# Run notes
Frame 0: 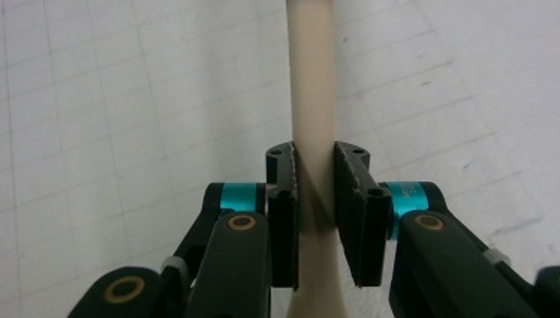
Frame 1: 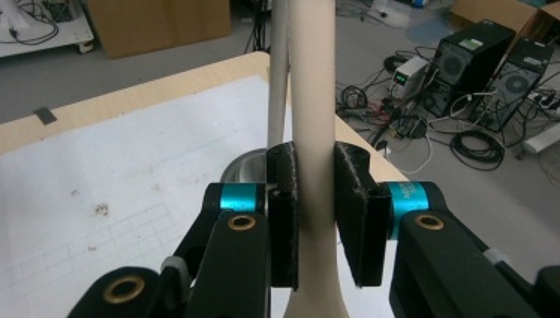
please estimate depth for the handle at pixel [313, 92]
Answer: roughly 3.7 inches
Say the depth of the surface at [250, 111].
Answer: roughly 22.5 inches
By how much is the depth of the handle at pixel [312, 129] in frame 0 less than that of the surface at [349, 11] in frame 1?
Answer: 93.4 inches
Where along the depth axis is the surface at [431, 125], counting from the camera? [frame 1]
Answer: roughly 63.2 inches
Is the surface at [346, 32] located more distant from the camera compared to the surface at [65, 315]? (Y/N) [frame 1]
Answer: Y
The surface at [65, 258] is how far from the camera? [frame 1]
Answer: roughly 14.9 inches
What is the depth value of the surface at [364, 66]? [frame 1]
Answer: roughly 77.0 inches
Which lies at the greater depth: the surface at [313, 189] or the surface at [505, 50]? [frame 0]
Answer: the surface at [505, 50]
